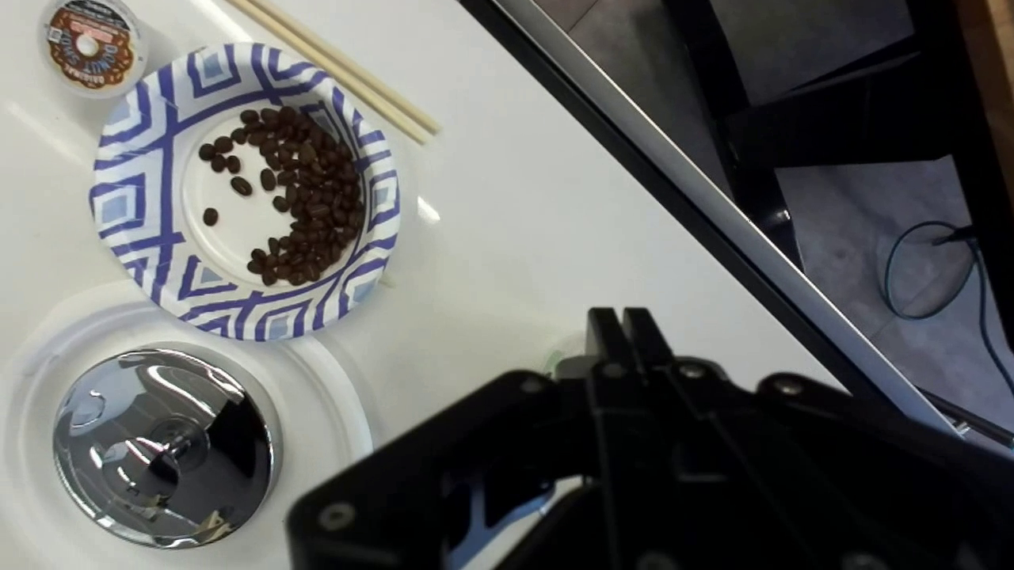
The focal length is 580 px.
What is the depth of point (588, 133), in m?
0.333
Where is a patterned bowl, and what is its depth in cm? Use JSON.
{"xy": [184, 258], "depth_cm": 32.0}
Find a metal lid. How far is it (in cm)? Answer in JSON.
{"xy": [167, 440], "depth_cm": 34.5}
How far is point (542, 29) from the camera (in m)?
0.359
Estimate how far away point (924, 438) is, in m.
0.104
